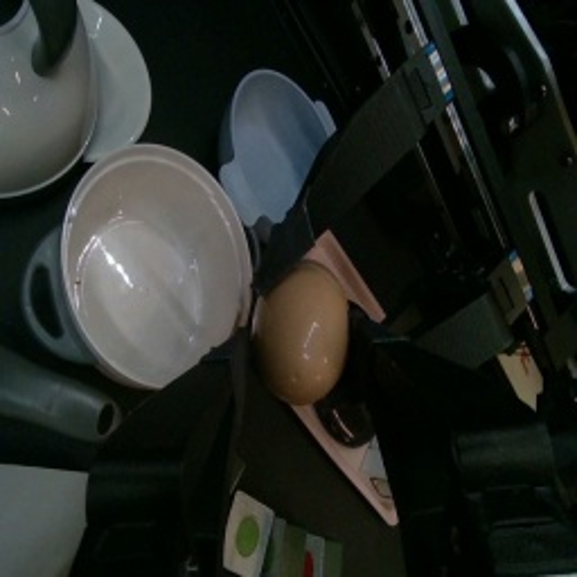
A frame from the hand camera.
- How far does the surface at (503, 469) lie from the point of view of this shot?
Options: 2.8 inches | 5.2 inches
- 2.8 inches
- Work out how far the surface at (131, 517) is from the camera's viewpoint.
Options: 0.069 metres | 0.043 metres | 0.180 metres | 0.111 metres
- 0.069 metres
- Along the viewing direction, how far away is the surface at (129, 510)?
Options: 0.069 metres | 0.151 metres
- 0.069 metres
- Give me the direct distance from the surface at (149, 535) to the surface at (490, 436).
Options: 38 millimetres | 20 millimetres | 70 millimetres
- 70 millimetres
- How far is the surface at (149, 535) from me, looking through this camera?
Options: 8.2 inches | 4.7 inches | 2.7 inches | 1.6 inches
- 2.7 inches
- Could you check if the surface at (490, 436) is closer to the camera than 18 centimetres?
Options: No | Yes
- Yes
